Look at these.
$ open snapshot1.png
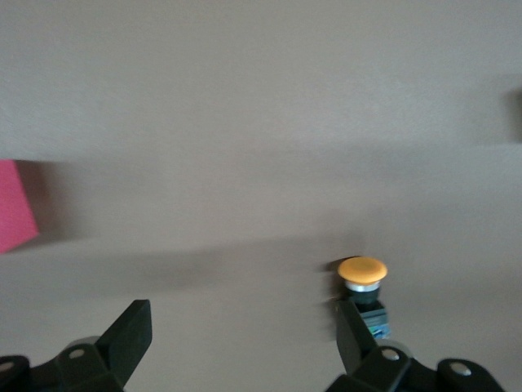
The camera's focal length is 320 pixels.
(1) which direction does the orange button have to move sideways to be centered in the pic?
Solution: left
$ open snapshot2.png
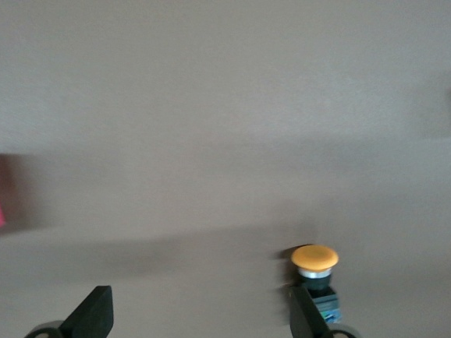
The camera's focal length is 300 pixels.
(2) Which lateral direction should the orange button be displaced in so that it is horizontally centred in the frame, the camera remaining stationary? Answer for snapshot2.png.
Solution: left
